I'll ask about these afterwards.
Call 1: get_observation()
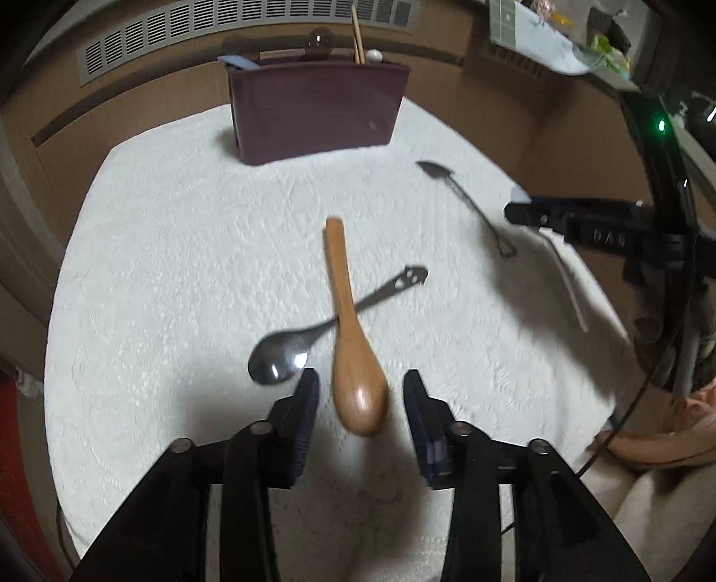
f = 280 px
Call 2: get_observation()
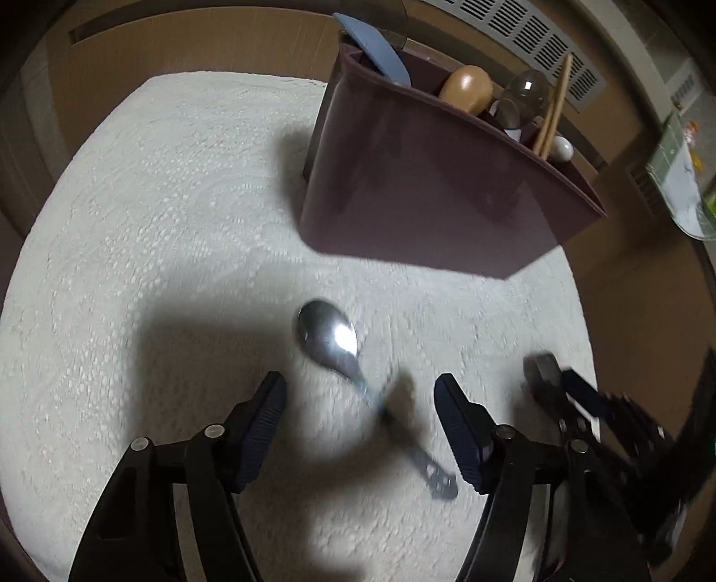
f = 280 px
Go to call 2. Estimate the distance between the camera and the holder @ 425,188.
109 millimeters
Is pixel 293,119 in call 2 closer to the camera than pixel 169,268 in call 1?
no
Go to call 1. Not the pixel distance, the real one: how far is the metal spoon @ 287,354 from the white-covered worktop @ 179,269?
105 millimeters
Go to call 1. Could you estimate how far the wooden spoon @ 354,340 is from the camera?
145 millimeters
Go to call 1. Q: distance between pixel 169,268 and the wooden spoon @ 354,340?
145 millimeters
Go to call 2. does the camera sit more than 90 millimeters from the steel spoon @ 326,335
yes
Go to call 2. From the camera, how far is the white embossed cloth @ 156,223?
124 millimeters
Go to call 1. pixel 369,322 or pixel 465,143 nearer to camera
pixel 369,322
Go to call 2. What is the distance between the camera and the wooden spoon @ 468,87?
109 millimeters
